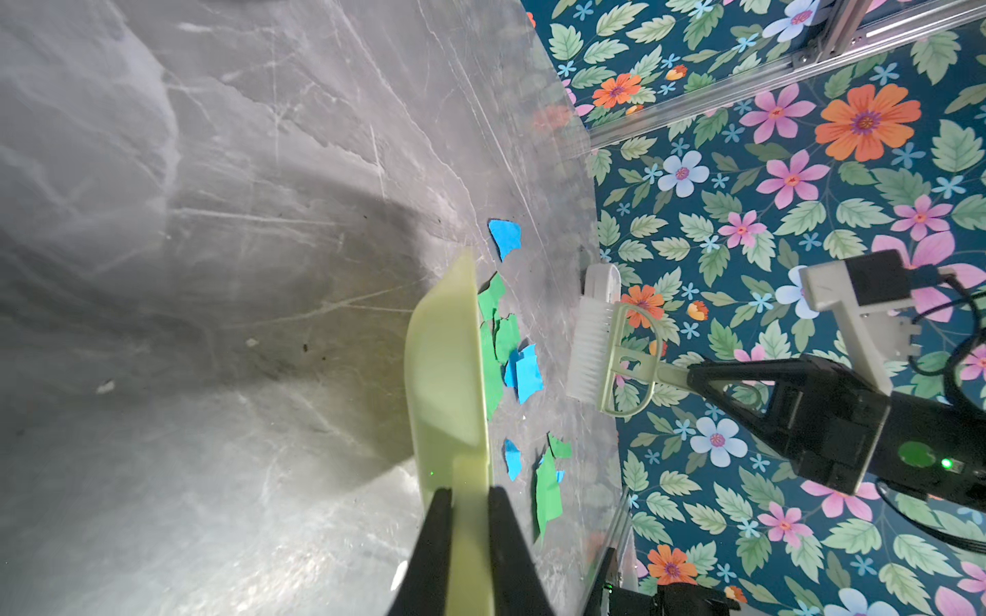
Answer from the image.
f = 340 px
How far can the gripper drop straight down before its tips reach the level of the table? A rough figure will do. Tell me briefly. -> The drop is 9cm.
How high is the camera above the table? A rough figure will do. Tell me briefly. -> It's 14cm up.
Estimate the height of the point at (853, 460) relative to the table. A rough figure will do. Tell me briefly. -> Its height is 22cm.
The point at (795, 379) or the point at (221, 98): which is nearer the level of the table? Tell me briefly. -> The point at (221, 98) is lower.
